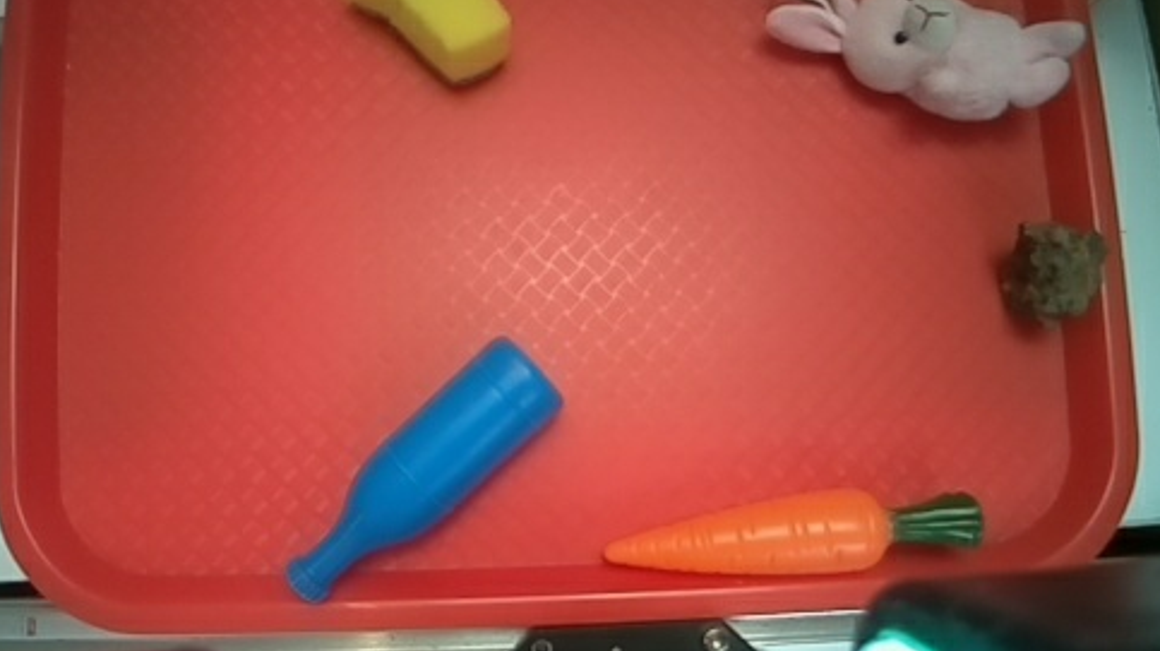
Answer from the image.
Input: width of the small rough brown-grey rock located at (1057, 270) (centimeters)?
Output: roughly 3.5 centimeters
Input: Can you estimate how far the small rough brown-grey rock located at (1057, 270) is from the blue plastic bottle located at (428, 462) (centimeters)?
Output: About 22.6 centimeters apart.
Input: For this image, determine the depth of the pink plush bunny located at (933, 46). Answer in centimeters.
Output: Around 27.6 centimeters.
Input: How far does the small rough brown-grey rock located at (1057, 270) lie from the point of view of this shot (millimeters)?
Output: About 268 millimeters.
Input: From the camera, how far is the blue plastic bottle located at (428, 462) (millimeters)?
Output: Maybe 260 millimeters.
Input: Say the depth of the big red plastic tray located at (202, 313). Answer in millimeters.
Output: It's about 290 millimeters away.
